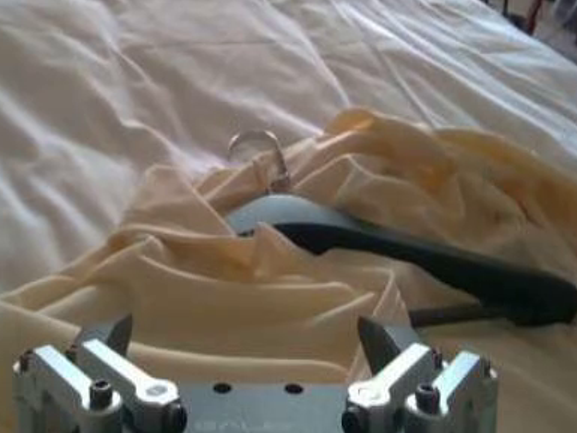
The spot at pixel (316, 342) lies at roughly 35.5cm from the camera.
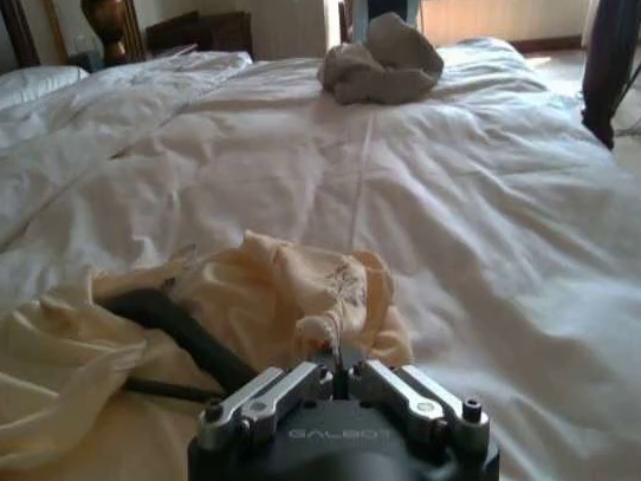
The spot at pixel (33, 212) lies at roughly 72.3cm from the camera.
